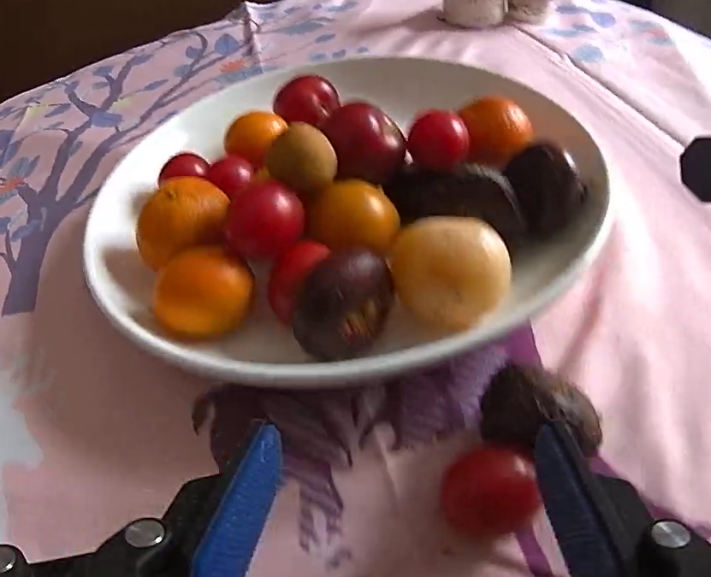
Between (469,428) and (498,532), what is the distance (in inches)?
1.74

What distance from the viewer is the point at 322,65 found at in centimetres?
33.5

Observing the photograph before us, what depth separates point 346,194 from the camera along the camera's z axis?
21.0cm

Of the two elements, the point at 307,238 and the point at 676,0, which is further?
the point at 676,0

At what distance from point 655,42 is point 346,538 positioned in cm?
50.3

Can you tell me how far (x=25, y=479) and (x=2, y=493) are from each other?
0.013 m

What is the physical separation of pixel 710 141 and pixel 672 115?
0.854 ft

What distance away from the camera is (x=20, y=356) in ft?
0.734

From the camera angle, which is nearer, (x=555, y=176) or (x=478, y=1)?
(x=555, y=176)

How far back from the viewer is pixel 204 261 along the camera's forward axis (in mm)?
194

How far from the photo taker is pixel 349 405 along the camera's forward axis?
0.190 metres

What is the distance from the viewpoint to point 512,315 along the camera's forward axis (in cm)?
16.4

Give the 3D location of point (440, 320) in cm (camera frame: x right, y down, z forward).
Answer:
(2.9, 1.1, 18.1)

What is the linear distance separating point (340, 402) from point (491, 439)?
0.061 m

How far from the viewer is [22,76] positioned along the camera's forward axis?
93.6 centimetres

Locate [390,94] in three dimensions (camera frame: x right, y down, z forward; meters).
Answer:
(0.021, -0.127, 0.327)

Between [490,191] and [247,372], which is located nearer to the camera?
[247,372]

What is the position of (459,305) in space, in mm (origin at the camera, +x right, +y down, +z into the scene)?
(35, 6, 176)

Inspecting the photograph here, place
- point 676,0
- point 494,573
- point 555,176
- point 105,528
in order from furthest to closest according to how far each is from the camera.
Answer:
1. point 676,0
2. point 555,176
3. point 105,528
4. point 494,573

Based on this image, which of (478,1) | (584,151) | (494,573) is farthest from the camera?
(478,1)

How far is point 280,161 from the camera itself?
203 mm

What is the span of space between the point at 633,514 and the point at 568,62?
42.1 cm

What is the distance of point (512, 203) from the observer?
0.668 feet
